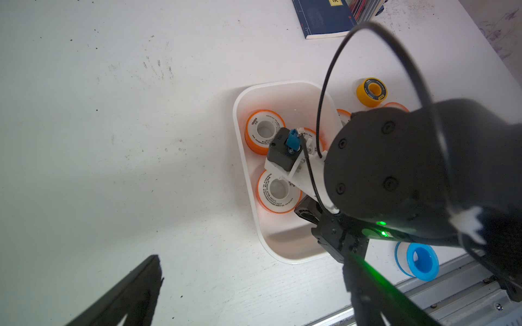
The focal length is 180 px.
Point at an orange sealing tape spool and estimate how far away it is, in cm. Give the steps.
Pixel: (265, 122)
Edges: (249, 148), (273, 112)
Size in the image = sqrt((273 - 249)**2 + (148 - 112)**2) = 43 px
True size ~ 7.3 cm
Depth = focal length * true size / size in the image = 180 * 7.3 / 43 = 30.6 cm
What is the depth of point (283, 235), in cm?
28.9
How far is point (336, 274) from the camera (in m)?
0.285
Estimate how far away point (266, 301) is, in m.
0.264
